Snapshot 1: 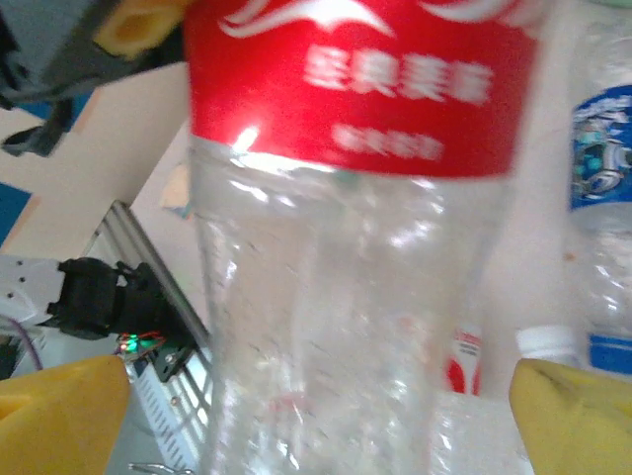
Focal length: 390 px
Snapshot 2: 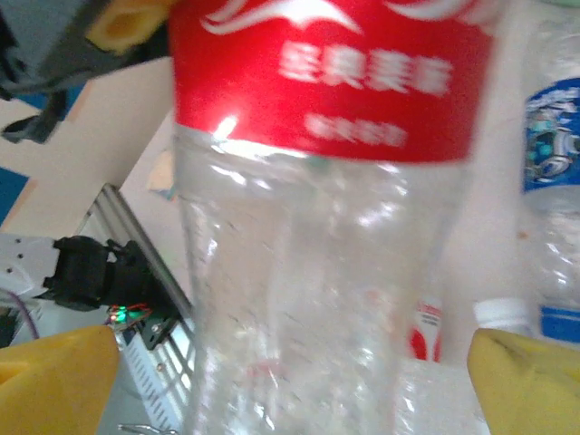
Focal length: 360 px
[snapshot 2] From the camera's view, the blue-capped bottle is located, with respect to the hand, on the right.
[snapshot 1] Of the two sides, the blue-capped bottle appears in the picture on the right.
